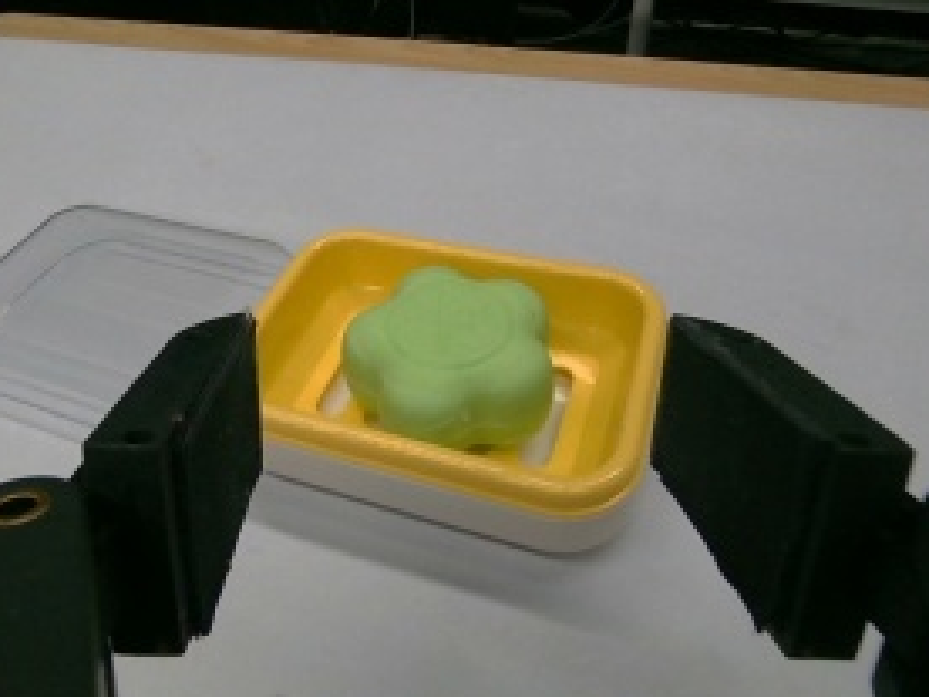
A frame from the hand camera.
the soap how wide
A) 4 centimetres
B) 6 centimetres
B
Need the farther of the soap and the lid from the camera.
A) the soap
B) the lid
B
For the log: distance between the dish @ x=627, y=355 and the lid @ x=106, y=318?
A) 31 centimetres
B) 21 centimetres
B
